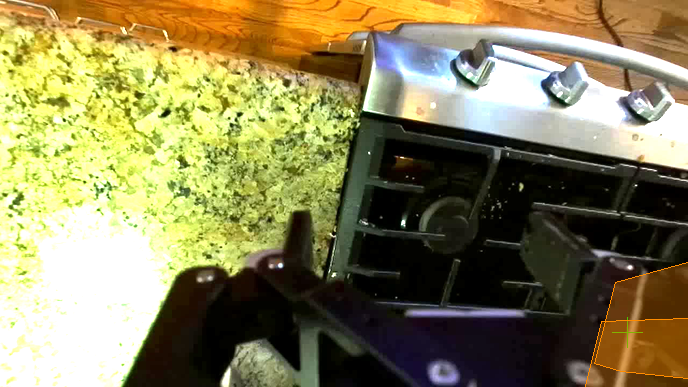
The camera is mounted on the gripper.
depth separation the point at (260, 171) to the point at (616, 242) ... 10.4 cm
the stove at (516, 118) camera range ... 46.7 cm
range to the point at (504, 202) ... 53.5 cm
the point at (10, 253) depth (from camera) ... 46.4 cm
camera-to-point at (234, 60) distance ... 43.0 cm
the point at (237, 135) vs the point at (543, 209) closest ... the point at (237, 135)
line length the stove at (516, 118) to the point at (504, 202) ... 12.3 cm
